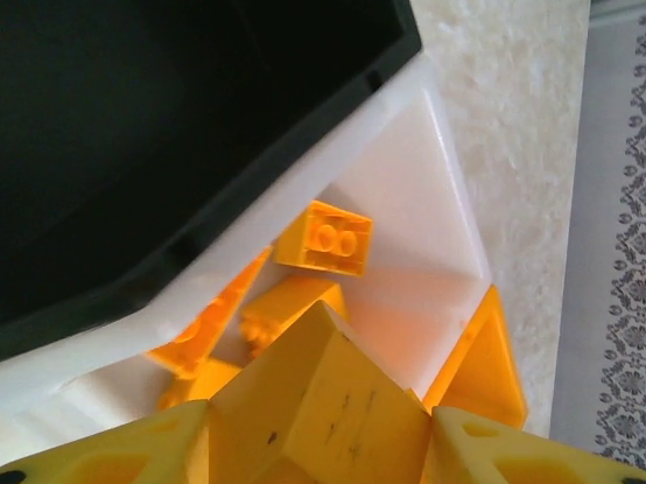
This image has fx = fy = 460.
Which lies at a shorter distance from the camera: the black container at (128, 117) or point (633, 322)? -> The black container at (128, 117).
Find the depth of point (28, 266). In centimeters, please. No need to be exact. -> 14 cm.
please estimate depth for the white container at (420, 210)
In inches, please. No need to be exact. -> 9 in.
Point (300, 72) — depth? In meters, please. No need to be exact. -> 0.21 m.
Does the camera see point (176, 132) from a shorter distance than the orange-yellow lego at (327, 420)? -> No.
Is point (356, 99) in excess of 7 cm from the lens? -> Yes.
